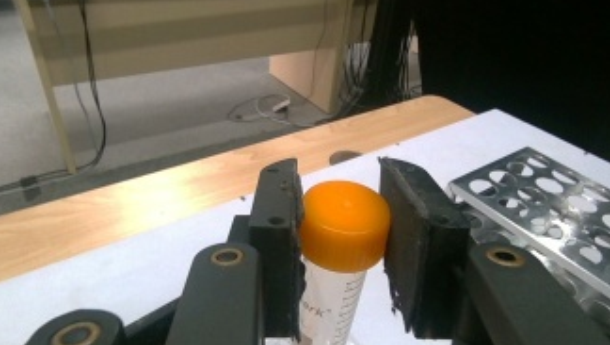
(1) Kindly provide the distance between the spot at pixel <202, 31> and the spot at pixel <230, 87>. (Unit: metres)
Solution: My estimate is 0.71 metres.
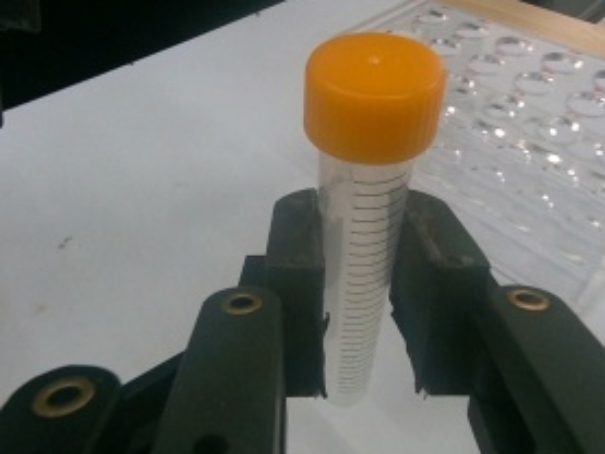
(2) Kindly provide the distance between the spot at pixel <70, 132> and the spot at pixel <394, 341>. (Unit: metres)
Solution: My estimate is 0.25 metres.
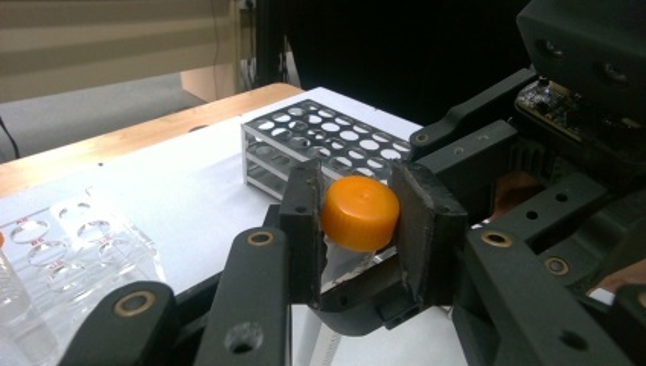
(3) Kindly provide the distance between the spot at pixel <451, 346> and the spot at pixel <445, 261>. (Unit: metres)
Solution: My estimate is 0.20 metres.
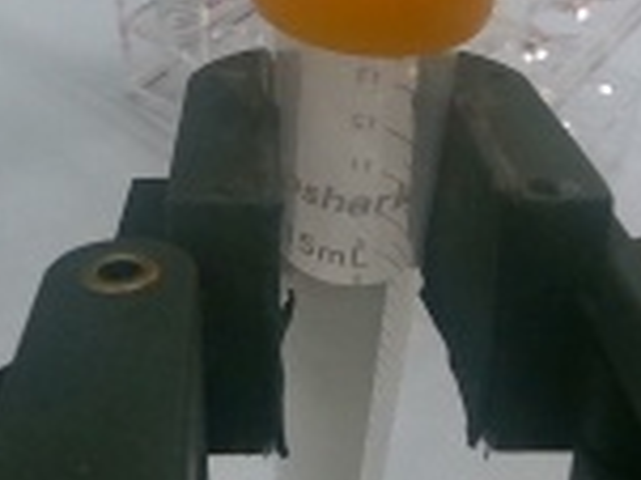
(4) Kindly provide the distance between the spot at pixel <214, 108> and the spot at pixel <566, 36>. (Unit: metres)
Solution: My estimate is 0.17 metres.
